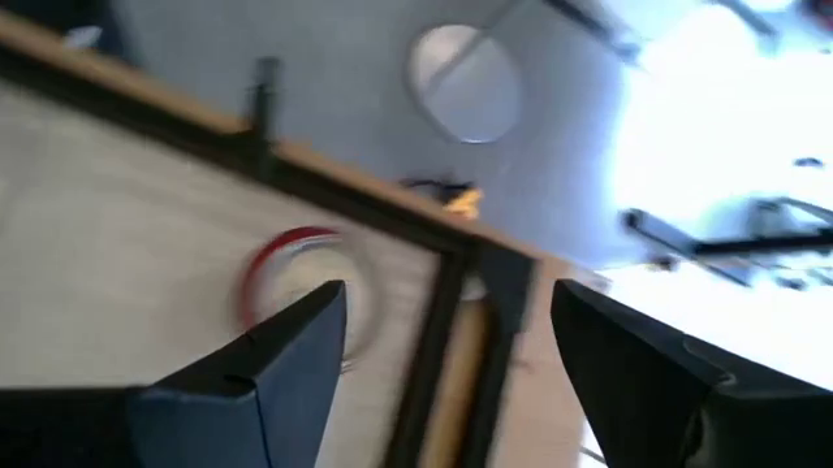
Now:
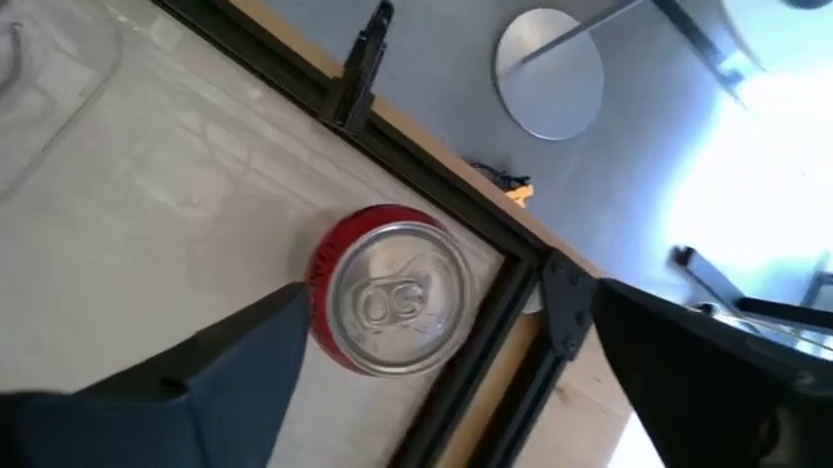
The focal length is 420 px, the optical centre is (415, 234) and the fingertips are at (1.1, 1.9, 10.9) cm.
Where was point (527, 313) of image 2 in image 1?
[473, 300]
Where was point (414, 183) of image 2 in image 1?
[340, 210]
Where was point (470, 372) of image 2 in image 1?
[434, 366]
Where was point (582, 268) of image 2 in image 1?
[516, 249]
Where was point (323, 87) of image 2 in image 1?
[228, 142]
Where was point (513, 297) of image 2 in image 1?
[453, 287]
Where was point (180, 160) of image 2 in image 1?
[104, 235]
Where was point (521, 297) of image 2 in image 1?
[462, 286]
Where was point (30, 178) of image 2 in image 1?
out of view
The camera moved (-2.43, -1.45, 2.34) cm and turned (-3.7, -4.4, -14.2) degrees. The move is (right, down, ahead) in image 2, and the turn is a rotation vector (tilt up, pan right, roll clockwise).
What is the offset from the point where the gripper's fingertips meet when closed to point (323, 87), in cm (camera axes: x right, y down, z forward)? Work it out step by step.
Match in image 1: (228, 142)
Lens distortion: small
Corrected for the turn = (228, 142) rotated by (3.7, 4.4, 14.2) degrees = (293, 77)
Shift in x = 293 - 323 = -30 px
Pixels from centre = 293 - 415 = -122 px
Depth = (focal length · move right - pixels from centre · move ahead) / shift = (420 · (-2.43) - (-122) · 2.34) / (-30) = (-1020.6 - (-285.48)) / (-30) = -735.12 / (-30) = 24.5 cm
Right of the camera = (x - centre x) · depth / focal length = (323 - 415) · 24.5 / 420 = -5.4 cm
Down from the camera = (y - centre y) · depth / focal length = (87 - 234) · 24.5 / 420 = -8.6 cm
From the fingertips = (right, down, depth) - fingertips = (-5.4, -8.6, 24.5) - (1.1, 1.9, 10.9) = (-6.5, -10.5, 13.6) cm
Would closing now pinch that exact spot? no
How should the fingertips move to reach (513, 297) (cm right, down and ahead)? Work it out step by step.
Match in image 1: (453, 287)
Lens distortion: small
Corrected for the turn = (453, 287) rotated by (3.7, 4.4, 14.2) degrees = (474, 272)
Shift in x = 474 - 513 = -39 px
Pixels from centre = 474 - 415 = 59 px
Depth = (focal length · move right - pixels from centre · move ahead) / shift = (420 · (-2.43) - 59 · 2.34) / (-39) = (-1020.6 - 138.06) / (-39) = -1158.66 / (-39) = 29.7 cm
Right of the camera = (x - centre x) · depth / focal length = (513 - 415) · 29.7 / 420 = 6.9 cm
Down from the camera = (y - centre y) · depth / focal length = (297 - 234) · 29.7 / 420 = 4.5 cm
From the fingertips = (right, down, depth) - fingertips = (6.9, 4.5, 29.7) - (1.1, 1.9, 10.9) = (5.8, 2.6, 18.8) cm
Would closing now pinch that exact spot? no
